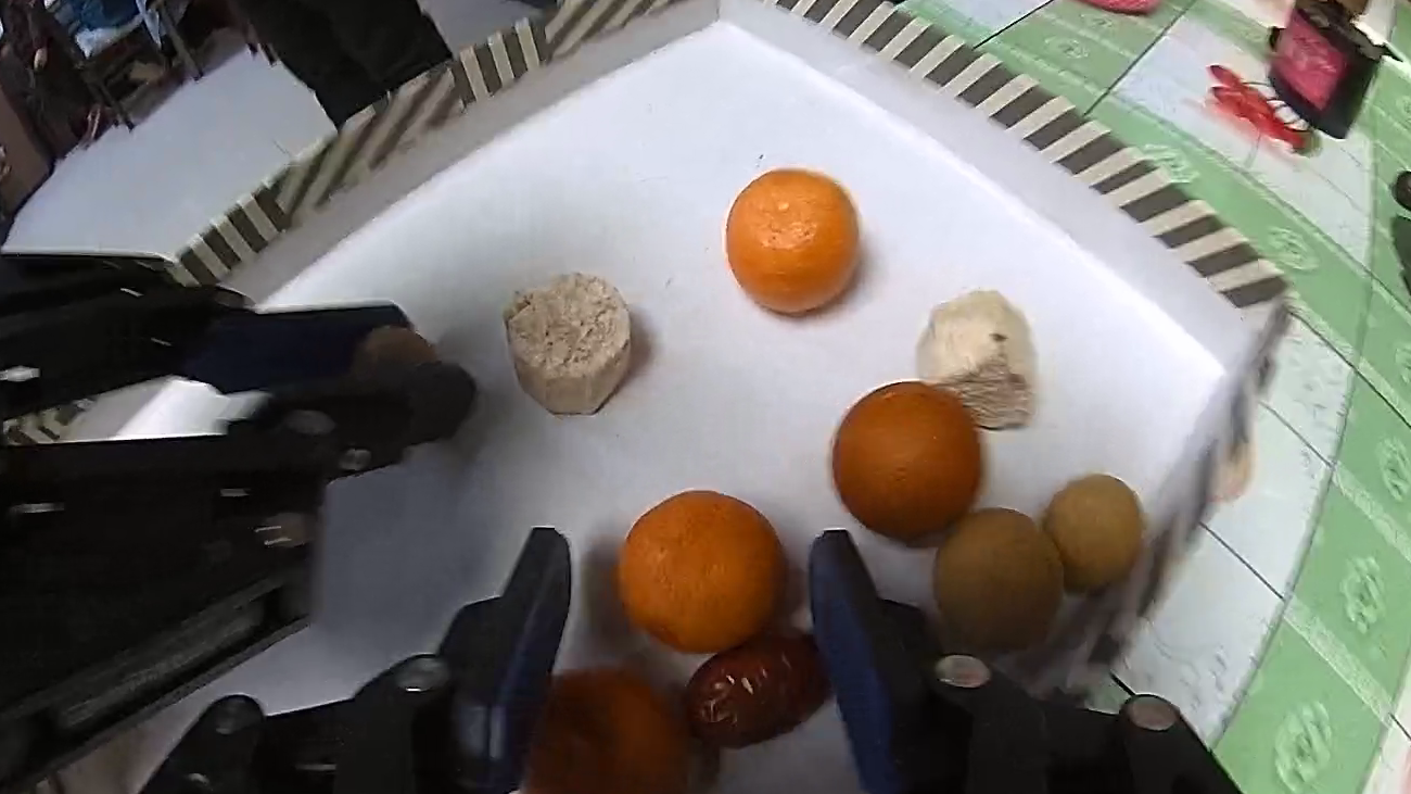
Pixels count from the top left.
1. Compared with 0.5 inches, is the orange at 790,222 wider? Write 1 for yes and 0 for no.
1
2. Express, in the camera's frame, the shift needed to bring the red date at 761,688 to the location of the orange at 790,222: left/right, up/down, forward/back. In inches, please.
0.4 inches right, 3.5 inches up, 1.4 inches forward
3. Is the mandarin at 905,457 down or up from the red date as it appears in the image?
up
